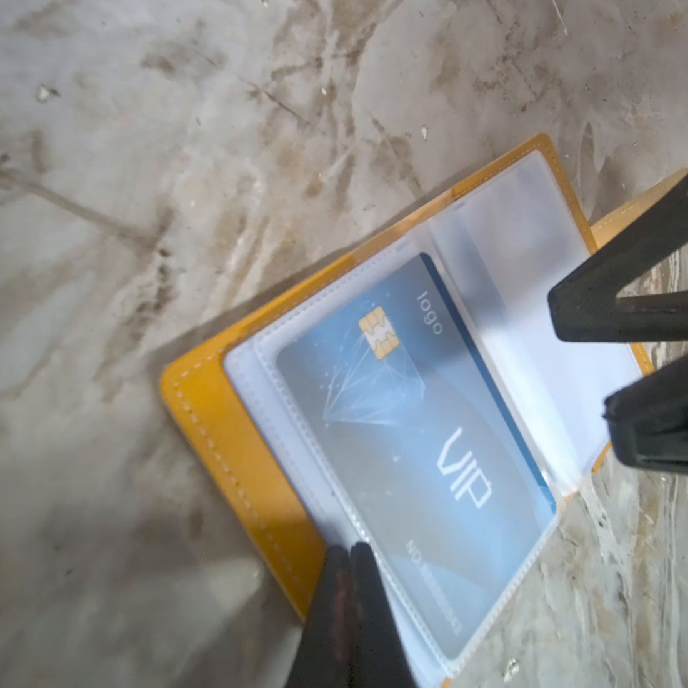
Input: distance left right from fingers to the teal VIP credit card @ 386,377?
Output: right by 1.1 cm
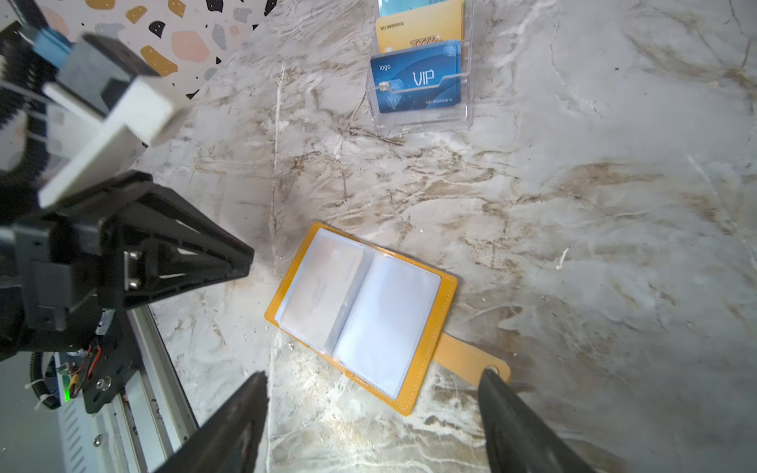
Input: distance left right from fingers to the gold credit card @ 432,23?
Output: right by 6.2 cm
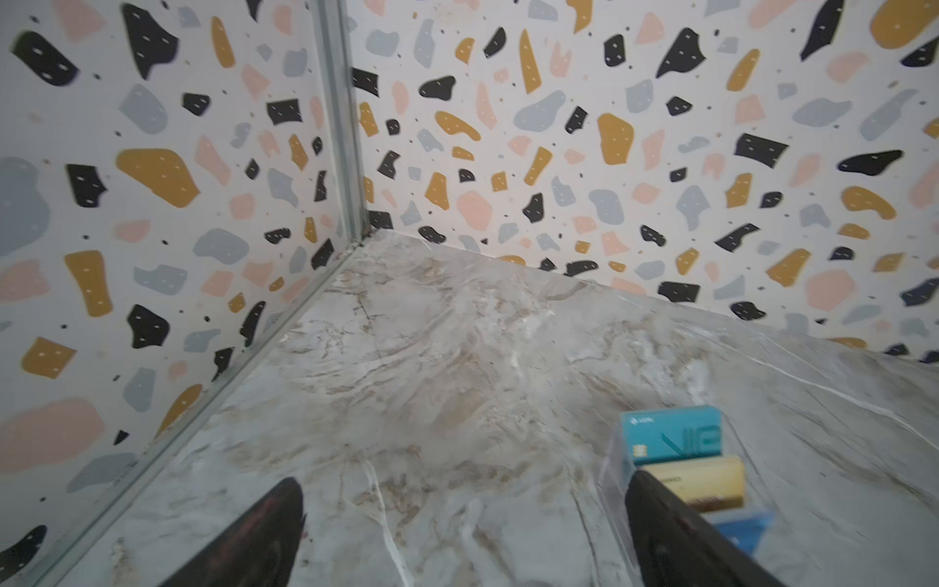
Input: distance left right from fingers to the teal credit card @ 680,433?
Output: right by 17.6 cm
